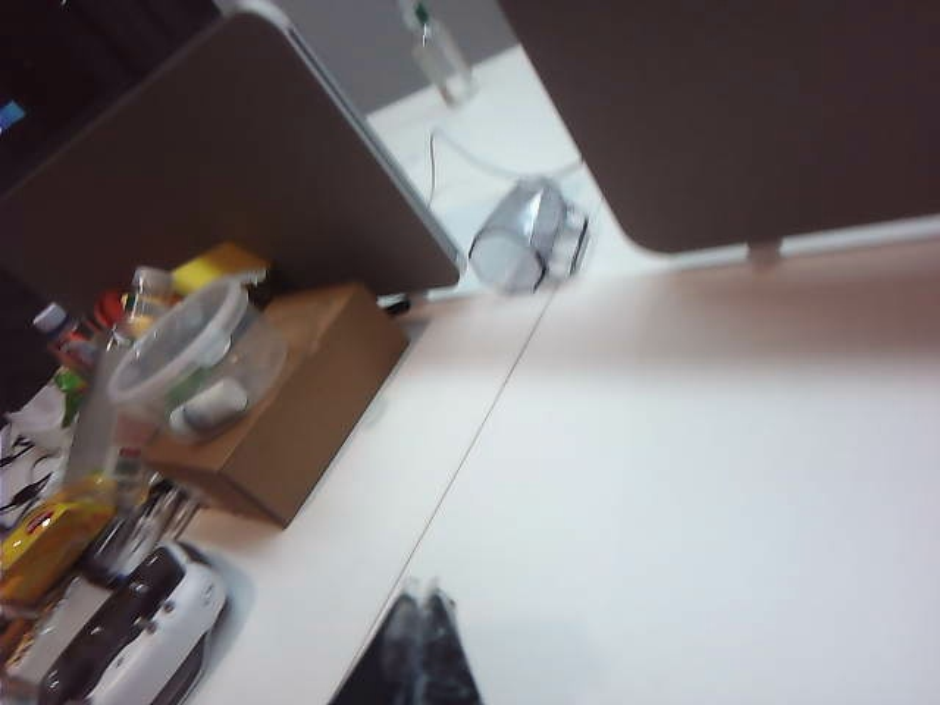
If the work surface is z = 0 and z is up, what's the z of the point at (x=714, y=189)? about 9.0 centimetres
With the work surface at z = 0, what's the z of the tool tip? about 28.3 centimetres
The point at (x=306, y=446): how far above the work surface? about 3.2 centimetres
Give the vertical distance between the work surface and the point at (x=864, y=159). about 8.9 centimetres
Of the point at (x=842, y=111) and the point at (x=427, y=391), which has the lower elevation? the point at (x=427, y=391)
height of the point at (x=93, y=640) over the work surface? about 5.7 centimetres
